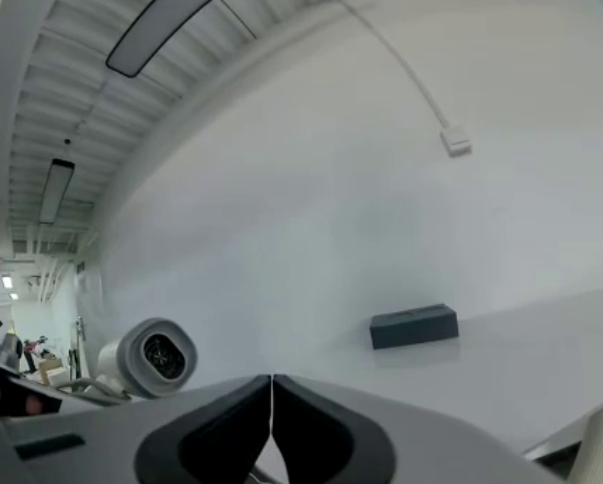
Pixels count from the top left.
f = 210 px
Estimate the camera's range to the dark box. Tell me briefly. The dark box has a depth from the camera of 535 mm.
